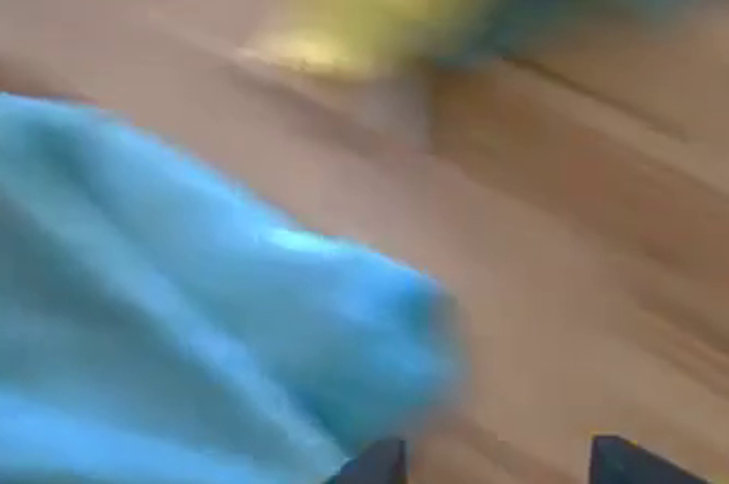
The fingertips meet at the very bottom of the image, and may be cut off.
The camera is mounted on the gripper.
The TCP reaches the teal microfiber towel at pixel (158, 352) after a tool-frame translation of 0.104 meters to the left, 0.028 meters down and 0.123 meters forward.
